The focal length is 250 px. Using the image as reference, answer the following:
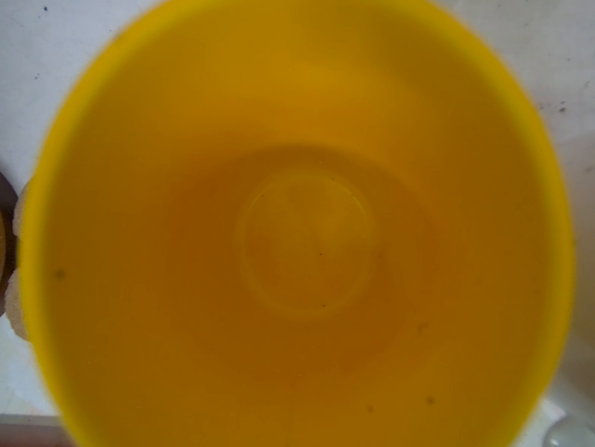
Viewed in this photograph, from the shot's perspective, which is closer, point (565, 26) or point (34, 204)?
point (34, 204)

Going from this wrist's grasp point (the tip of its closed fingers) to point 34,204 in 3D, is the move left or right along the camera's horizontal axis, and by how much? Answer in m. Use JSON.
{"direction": "left", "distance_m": 0.041}

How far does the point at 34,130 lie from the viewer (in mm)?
155

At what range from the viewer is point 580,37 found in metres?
0.135

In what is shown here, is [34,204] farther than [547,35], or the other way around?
[547,35]

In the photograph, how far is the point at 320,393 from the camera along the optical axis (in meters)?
0.071

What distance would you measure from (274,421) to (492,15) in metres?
0.205

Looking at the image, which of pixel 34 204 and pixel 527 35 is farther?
pixel 527 35

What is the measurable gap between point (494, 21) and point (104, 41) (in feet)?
0.720

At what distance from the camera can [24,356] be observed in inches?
5.94

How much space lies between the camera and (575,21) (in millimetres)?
135

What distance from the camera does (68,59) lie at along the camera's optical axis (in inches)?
6.12

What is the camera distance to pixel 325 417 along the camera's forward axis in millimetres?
64

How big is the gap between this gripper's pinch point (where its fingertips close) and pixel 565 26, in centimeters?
21.5

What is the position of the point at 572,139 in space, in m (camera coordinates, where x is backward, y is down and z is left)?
(-0.133, -0.043, -0.150)

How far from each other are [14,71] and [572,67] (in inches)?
12.41

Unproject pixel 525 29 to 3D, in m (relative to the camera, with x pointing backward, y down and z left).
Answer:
(-0.137, -0.098, -0.124)

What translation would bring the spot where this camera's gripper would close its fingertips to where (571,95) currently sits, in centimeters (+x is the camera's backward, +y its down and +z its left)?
(-4.2, -12.0, -14.7)

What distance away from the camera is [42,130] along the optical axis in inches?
6.10

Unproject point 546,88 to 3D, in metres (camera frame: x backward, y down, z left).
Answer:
(-0.135, -0.068, -0.136)

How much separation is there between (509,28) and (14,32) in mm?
282

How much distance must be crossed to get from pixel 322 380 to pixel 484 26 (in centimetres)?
18.6

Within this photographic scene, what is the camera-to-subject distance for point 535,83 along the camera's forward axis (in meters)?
0.135
